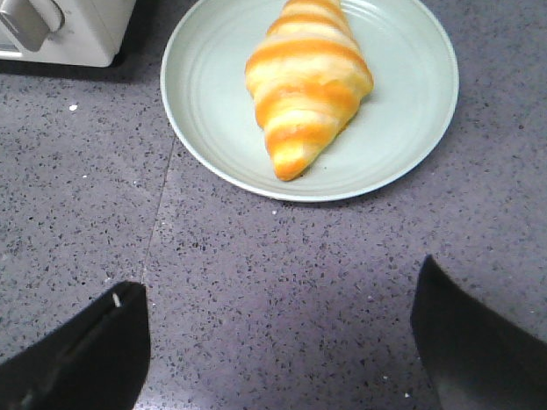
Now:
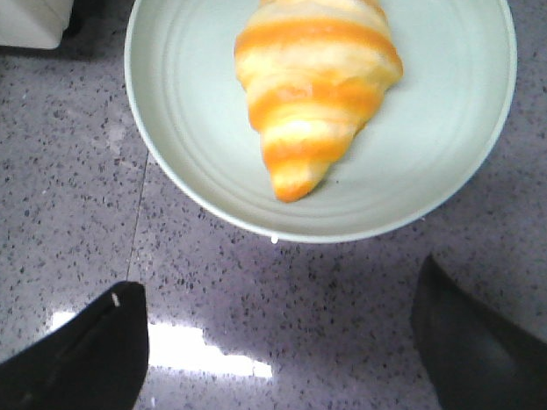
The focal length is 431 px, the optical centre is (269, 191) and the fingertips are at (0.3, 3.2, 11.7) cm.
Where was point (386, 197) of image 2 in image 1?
[365, 175]
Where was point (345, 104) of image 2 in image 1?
[330, 100]
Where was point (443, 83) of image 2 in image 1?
[406, 98]
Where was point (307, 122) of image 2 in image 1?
[301, 111]
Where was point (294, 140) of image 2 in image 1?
[291, 125]
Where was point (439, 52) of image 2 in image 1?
[402, 77]
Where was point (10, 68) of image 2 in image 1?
[66, 88]
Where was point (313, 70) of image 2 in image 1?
[304, 74]
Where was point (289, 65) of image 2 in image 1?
[287, 71]
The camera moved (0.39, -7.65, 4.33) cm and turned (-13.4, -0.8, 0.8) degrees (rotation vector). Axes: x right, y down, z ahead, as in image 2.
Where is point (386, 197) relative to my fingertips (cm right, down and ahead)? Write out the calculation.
Same point in image 1: (365, 175)
Lens distortion: small
With the camera's turn undone = (365, 175) rotated by (13.4, 0.8, -0.8) degrees = (374, 70)
Shift in y = 70 - 197 = -127 px
Pixels from centre = 70 - 191 = -121 px
Depth = (focal length · move down - pixels from centre · move ahead) / shift = (431 · (-7.65) - (-121) · 4.33) / (-127) = (-3297.15 - (-523.93)) / (-127) = -2773.22 / (-127) = 21.8 cm
Right of the camera = (x - centre x) · depth / focal length = (386 - 269) · 21.8 / 431 = 5.9 cm
Down from the camera = (y - centre y) · depth / focal length = (197 - 191) · 21.8 / 431 = 0.3 cm
From the fingertips = (right, down, depth) - fingertips = (5.9, 0.3, 21.8) - (0.3, 3.2, 11.7) = (5.6, -2.9, 10.1) cm
Would closing now pinch that exact spot? no
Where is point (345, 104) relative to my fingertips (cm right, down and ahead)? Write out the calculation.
Same point in image 1: (330, 100)
Lens distortion: small
With the camera's turn undone = (330, 100) rotated by (13.4, 0.8, -0.8) degrees = (339, -14)
Shift in y = -14 - 104 = -118 px
Pixels from centre = -14 - 191 = -205 px
Depth = (focal length · move down - pixels from centre · move ahead) / shift = (431 · (-7.65) - (-205) · 4.33) / (-118) = (-3297.15 - (-887.65)) / (-118) = -2409.5 / (-118) = 20.4 cm
Right of the camera = (x - centre x) · depth / focal length = (345 - 269) · 20.4 / 431 = 3.6 cm
Down from the camera = (y - centre y) · depth / focal length = (104 - 191) · 20.4 / 431 = -4.1 cm
From the fingertips = (right, down, depth) - fingertips = (3.6, -4.1, 20.4) - (0.3, 3.2, 11.7) = (3.3, -7.3, 8.7) cm
Would closing now pinch that exact spot? no
